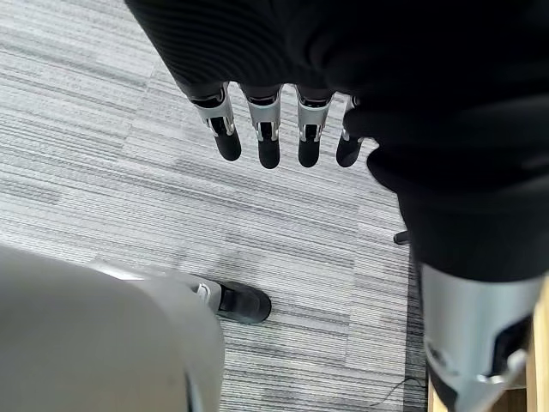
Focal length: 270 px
Q1. Is the distance from the camera to the spot at [284, 192] smaller than the distance from the camera to the spot at [153, 245]?
A1. No.

Q2. Which is at a greater distance from the camera, the spot at [520, 348] or the spot at [165, 224]?
A2. The spot at [165, 224].

Q3. Could you tell me how far apart the spot at [165, 224] and the spot at [113, 124] really are?
A3. 22.7 centimetres.

Q4. camera to the spot at [161, 292] distance pls
A4. 13.4 centimetres.

Q5. How far back from the lens is the spot at [63, 292]?
A5. 7.5 centimetres.

Q6. What distance separates the spot at [113, 124] from the camera?
A6. 53.6 centimetres.

Q7. Measure how far the spot at [520, 348] and the spot at [63, 292] are from each other.
A7. 11.9 centimetres.

